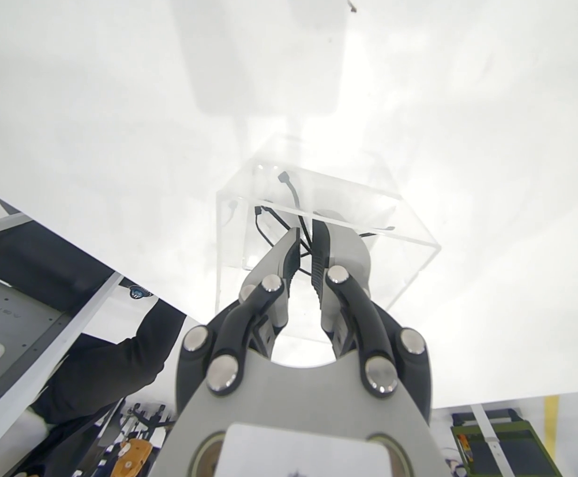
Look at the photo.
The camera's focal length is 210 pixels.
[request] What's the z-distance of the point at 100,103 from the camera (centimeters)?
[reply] 10.8 centimetres
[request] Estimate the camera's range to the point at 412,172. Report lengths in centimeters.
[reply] 10.6 centimetres
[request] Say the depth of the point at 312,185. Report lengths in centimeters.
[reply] 11.9 centimetres
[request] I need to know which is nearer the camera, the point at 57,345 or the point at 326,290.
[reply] The point at 326,290
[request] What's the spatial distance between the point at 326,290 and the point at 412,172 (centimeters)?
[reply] 7.9 centimetres
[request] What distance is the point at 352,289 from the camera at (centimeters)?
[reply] 8.0 centimetres
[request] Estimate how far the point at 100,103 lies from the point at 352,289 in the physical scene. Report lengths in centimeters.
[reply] 14.9 centimetres
